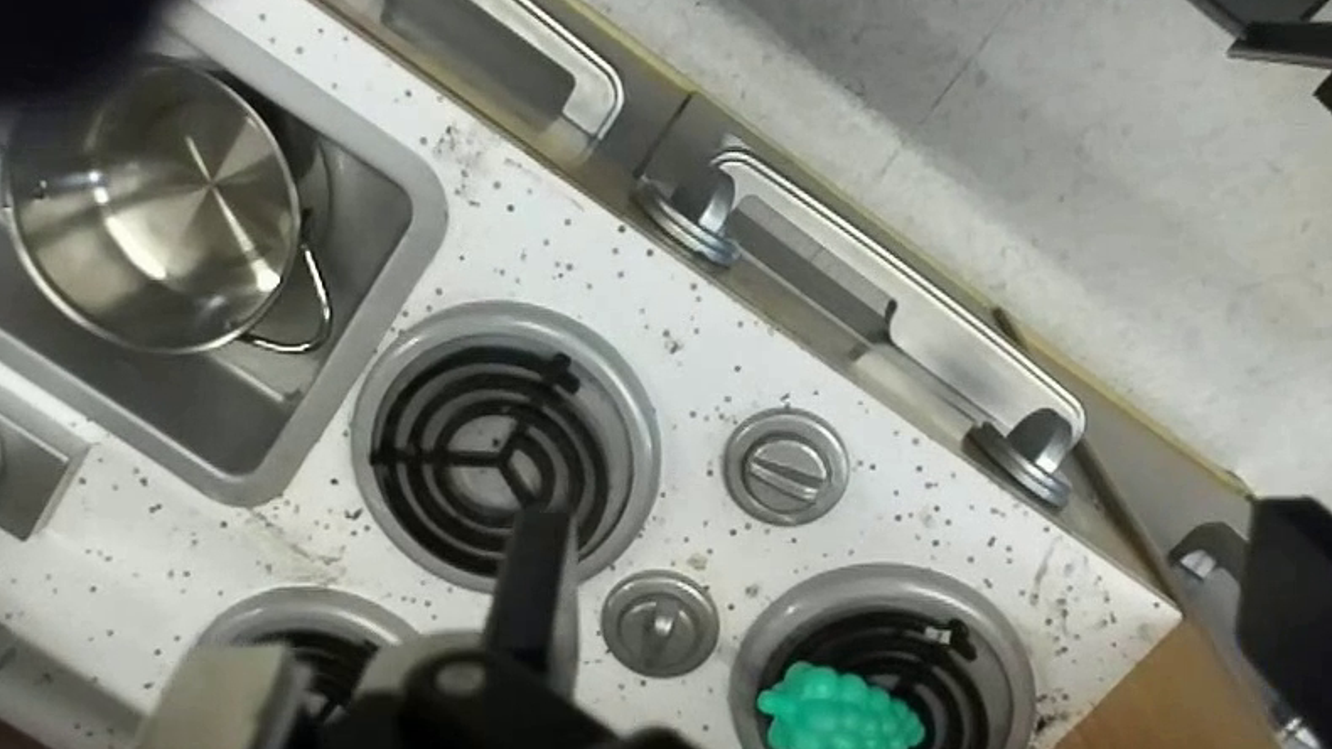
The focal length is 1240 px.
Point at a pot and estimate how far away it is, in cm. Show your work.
Pixel: (155, 210)
Endpoints: (27, 270), (285, 158)
Span in pixels = sqrt((285 - 27)^2 + (270 - 158)^2) = 281 px
Physical span ≈ 12.8 cm
Distance = focal length * physical span / span in pixels = 1240 * 12.8 / 281 = 56.5 cm
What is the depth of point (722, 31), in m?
1.038
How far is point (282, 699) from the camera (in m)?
0.104
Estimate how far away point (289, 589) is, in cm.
58.0
